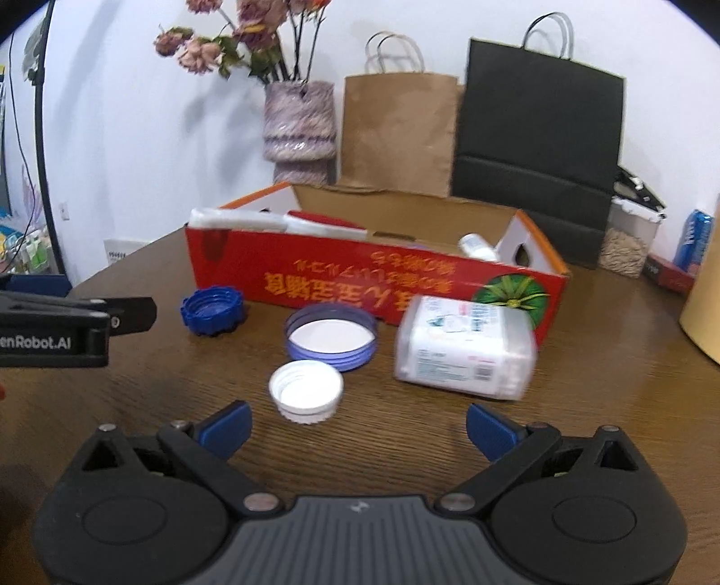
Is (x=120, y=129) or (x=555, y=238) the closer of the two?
(x=555, y=238)

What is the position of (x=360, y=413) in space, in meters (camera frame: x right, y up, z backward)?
(-0.001, -0.052, -0.193)

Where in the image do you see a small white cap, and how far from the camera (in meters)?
(306, 390), 0.185 meters

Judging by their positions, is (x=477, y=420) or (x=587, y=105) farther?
(x=587, y=105)

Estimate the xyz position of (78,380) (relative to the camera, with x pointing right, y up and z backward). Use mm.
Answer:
(-223, -43, -191)

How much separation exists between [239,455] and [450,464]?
113mm

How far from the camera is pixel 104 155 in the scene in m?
0.765

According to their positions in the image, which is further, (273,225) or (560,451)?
(273,225)

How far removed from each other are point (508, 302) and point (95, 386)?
0.317m

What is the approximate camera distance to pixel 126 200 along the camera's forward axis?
2.739 feet

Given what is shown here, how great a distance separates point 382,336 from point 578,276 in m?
0.337

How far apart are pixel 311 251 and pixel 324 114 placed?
38.3 centimetres

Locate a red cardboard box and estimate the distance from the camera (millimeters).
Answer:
(360,288), 257 millimeters

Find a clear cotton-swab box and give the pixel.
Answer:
(465, 348)

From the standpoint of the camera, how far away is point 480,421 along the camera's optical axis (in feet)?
0.395

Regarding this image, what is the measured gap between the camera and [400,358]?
20.2cm

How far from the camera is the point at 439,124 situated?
0.454 meters

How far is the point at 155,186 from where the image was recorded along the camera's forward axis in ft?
2.534

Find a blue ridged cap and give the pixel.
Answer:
(211, 310)

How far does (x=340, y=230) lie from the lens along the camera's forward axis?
1.128 ft

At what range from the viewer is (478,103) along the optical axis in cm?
38.5

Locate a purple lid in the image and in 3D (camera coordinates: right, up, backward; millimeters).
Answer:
(331, 335), at (-22, -8, -249)
